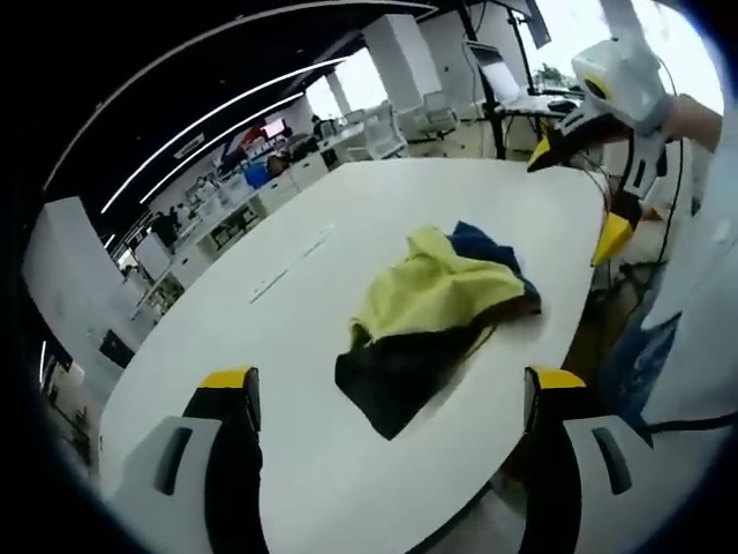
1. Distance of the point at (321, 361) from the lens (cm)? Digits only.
33
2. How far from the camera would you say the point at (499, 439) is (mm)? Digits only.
174
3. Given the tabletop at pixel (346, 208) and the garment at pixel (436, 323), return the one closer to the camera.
garment
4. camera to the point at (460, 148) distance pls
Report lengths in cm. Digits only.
315
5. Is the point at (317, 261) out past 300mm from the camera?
yes
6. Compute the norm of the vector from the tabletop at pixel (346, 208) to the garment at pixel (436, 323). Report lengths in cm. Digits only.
56
